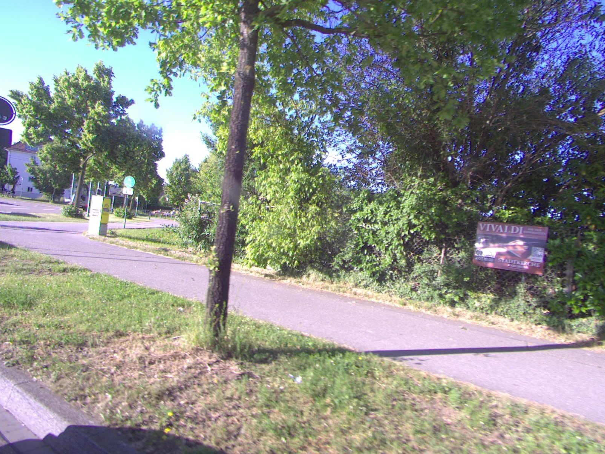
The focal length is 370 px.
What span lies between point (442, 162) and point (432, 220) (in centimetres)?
146

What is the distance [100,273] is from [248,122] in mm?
5388

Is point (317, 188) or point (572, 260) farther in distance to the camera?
point (317, 188)

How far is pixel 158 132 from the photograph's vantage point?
3660cm

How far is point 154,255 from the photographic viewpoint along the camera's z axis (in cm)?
1138

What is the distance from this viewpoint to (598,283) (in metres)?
6.06

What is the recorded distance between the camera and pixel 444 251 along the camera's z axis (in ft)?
25.3

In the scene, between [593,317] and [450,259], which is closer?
[593,317]

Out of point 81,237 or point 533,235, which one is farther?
point 81,237

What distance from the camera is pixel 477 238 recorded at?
757 cm

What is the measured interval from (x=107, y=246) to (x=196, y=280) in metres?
6.37

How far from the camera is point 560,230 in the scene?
7275 millimetres

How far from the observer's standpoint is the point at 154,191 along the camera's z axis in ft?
144

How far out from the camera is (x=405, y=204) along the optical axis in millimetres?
7964

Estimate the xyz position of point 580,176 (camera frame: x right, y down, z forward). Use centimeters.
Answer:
(585, -101, 765)

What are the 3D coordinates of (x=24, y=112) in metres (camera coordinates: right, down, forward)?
(-16.28, -6.44, 22.69)

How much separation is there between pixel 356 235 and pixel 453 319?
3.11 meters

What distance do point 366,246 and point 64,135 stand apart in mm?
23874

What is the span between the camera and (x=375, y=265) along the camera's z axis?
807cm

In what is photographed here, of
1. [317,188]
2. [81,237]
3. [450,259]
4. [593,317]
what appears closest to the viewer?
[593,317]

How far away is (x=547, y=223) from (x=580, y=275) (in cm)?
123

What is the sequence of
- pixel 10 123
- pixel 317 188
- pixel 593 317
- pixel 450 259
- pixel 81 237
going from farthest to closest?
pixel 81 237
pixel 10 123
pixel 317 188
pixel 450 259
pixel 593 317

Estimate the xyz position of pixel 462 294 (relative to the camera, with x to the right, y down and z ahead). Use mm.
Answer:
(3161, 1291, 7211)
